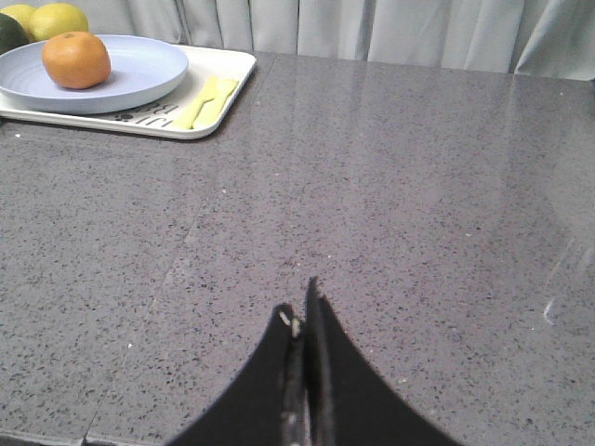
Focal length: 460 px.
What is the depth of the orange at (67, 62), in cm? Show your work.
Real size ≈ 6.9 cm
Endpoints: (47, 70), (106, 50)
Size in the image = √((106 − 47)² + (70 − 50)²) = 62 px
Distance = focal length × real size ÷ size in the image = 460 × 6.9 ÷ 62 = 51.2 cm
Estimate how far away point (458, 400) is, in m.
0.261
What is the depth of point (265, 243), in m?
0.359
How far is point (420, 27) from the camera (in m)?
0.691
